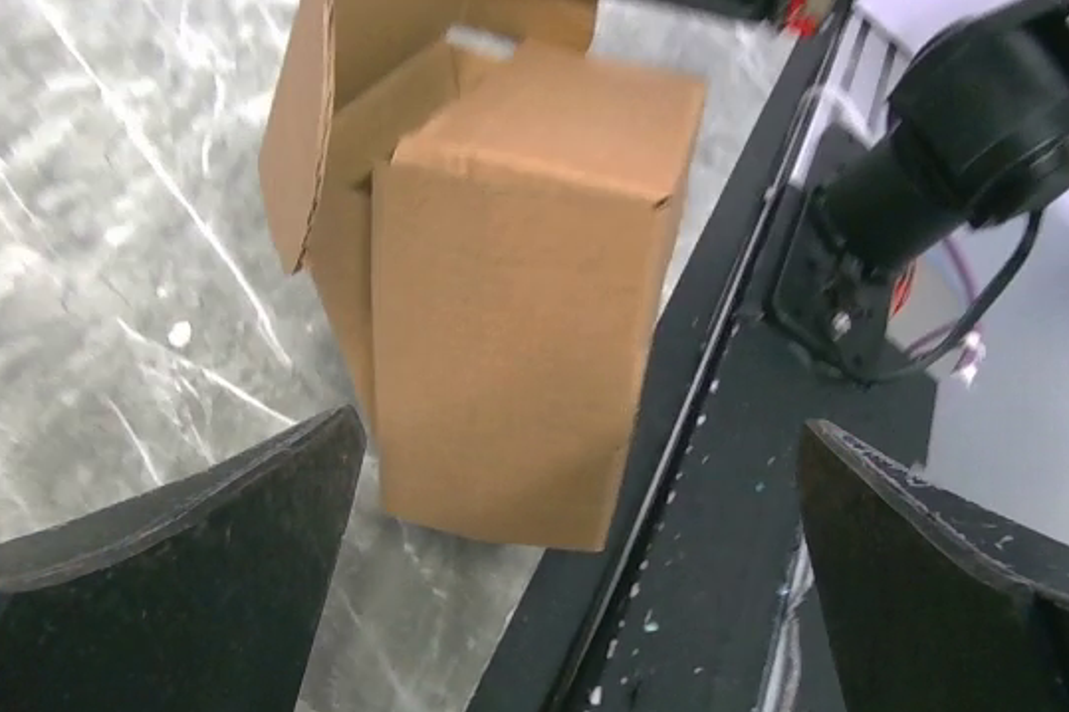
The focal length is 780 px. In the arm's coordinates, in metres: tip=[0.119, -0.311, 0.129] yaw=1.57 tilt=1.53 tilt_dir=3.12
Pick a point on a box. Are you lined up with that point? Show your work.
Box: pixel (475, 207)
Going straight down, the gripper lands at: (397, 601)
Error right in the image ≈ -0.029 m, ignoring height (the point only appears right of the landing spot because of the viewpoint)
Error up in the image ≈ 0.041 m
Image right, in the arm's axes = (cos(yaw), sin(yaw)) = (cos(1.57), sin(1.57)) = (0.001, 1.000)
Image up, in the arm's axes = (-sin(yaw), cos(yaw)) = (-1.000, 0.001)
Move = error right · image right + error up · image up = -0.029 · (0.001, 1.000) + 0.041 · (-1.000, 0.001) = (-0.041, -0.029) m
Goal = tip + move = (0.119, -0.311) + (-0.041, -0.029) = (0.078, -0.340) m
Length of the move = √((-0.041)² + (-0.029)²) = 0.050 m
Lined up (within 0.02 m)? 0.050 ≥ 0.02, so no
